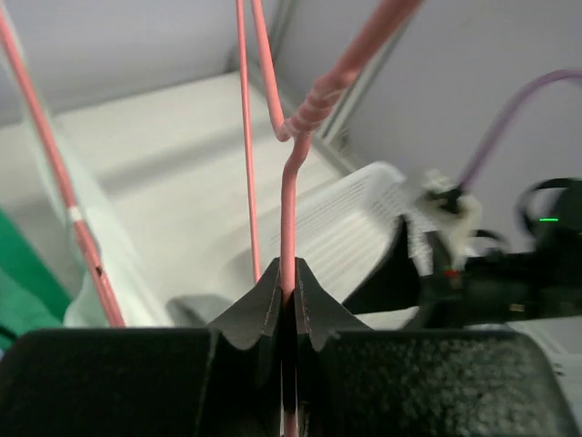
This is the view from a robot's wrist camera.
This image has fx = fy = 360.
> Verify: the point at (546,299) has smaller depth from the camera than the point at (479,198).
Yes
> Report the depth value at the point at (342,137).
About 75.6 cm
> How far off is the point at (115,186) from whoever took this picture?
About 58.8 cm
> depth from camera for the point at (175,324)
About 49.4 cm
> Depth estimate for the point at (144,282), please.
About 51.4 cm
